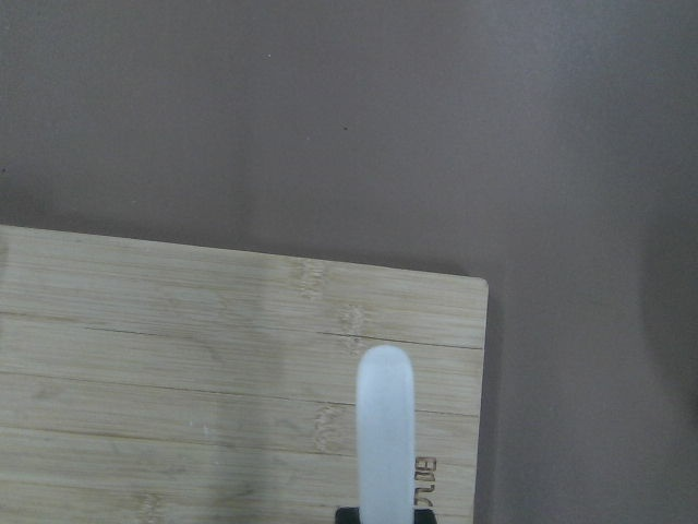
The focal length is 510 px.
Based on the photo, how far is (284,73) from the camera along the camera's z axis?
0.26 m

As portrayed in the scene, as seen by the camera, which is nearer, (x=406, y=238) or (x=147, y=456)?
(x=147, y=456)

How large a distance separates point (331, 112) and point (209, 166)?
2.64 inches

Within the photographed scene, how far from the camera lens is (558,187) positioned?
0.27m

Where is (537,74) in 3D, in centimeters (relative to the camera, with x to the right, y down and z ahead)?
(10.1, -10.3, 27.4)

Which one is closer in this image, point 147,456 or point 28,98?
point 147,456

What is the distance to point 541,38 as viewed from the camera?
276 mm

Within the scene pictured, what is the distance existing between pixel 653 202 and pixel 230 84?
23.2 cm

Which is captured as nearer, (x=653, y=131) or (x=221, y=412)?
(x=221, y=412)

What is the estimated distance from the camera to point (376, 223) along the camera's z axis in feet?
0.84

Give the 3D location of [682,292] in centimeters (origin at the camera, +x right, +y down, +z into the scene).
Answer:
(17.7, 1.4, 26.9)

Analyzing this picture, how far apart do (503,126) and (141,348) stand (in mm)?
211

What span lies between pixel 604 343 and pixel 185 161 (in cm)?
23.2

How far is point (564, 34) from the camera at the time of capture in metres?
0.28

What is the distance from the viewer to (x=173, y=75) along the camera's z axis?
0.836ft

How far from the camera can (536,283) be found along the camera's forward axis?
0.859ft

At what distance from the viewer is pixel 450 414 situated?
235 mm

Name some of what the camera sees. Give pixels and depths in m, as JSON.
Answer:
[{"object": "wooden cutting board", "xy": [165, 361], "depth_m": 0.225}, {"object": "white spoon", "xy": [387, 427], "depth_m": 0.143}]
